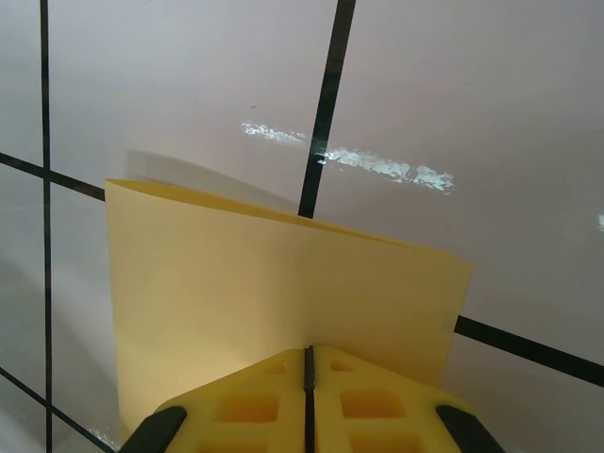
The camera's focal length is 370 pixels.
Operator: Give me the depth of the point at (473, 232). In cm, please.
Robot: About 7.3 centimeters
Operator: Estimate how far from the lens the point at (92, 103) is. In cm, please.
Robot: About 11.3 centimeters
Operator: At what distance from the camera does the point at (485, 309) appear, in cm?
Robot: About 7.4 centimeters
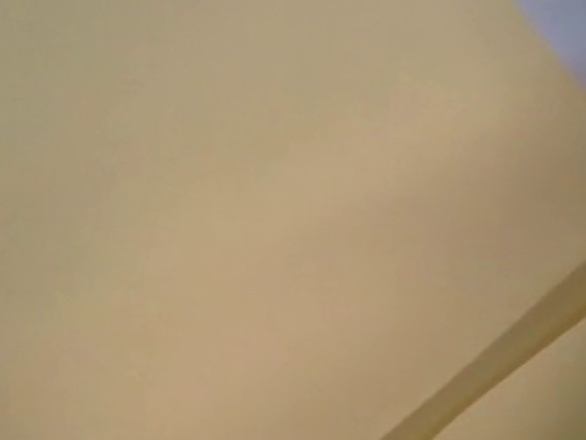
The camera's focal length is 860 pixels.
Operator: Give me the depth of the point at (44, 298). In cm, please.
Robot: About 9.8 centimeters
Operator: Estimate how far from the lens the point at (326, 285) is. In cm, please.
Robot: About 10.8 centimeters
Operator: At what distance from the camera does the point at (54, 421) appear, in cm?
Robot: About 9.3 centimeters
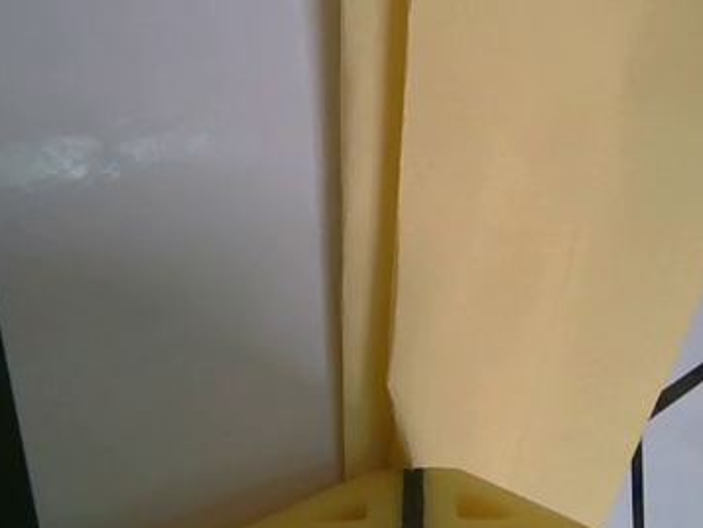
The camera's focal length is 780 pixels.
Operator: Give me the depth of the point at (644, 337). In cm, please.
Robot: About 13.5 centimeters
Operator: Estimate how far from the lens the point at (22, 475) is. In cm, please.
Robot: About 6.9 centimeters
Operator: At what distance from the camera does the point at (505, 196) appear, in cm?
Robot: About 10.6 centimeters
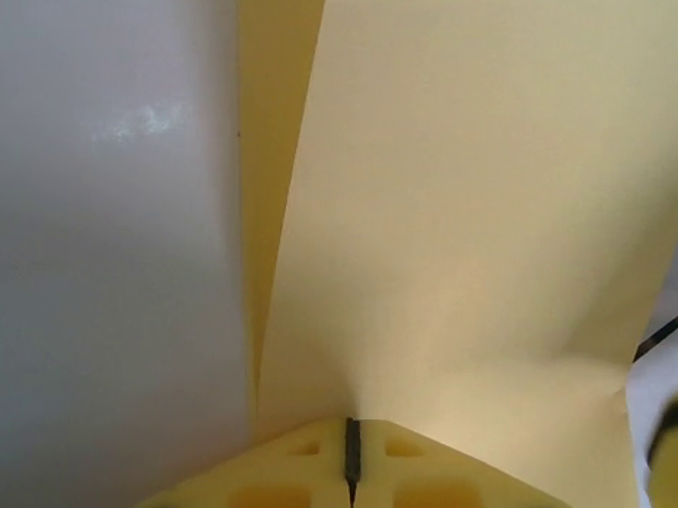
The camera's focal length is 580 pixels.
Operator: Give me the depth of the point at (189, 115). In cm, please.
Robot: About 7.1 centimeters
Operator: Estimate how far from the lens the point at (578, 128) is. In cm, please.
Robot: About 11.6 centimeters
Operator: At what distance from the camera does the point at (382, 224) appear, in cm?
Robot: About 9.2 centimeters
